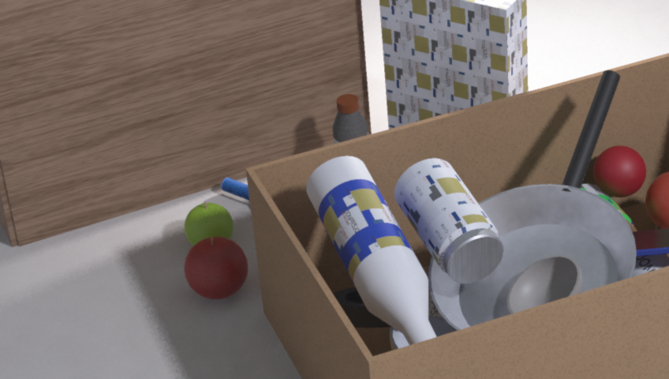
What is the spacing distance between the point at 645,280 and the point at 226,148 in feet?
2.51

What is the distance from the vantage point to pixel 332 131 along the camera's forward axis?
2.58 metres

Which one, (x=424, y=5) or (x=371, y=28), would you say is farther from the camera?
(x=371, y=28)

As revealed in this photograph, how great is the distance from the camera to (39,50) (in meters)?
2.33

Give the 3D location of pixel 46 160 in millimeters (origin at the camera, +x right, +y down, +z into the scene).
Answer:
(-381, -38, 2414)

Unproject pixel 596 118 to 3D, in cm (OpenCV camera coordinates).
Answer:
(31.4, -8.5, 217.9)

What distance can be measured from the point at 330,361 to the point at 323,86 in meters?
0.61

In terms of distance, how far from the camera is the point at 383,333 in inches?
88.45

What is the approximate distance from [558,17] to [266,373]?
929 mm

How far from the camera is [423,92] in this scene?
2.49m

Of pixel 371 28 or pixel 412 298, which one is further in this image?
pixel 371 28

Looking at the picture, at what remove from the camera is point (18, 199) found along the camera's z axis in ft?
7.96

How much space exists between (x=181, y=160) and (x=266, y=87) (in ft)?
0.50

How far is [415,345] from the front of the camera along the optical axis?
1883 millimetres

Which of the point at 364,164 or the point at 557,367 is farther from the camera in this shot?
the point at 364,164

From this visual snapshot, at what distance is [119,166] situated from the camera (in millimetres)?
2466

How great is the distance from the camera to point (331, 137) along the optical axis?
8.486 ft
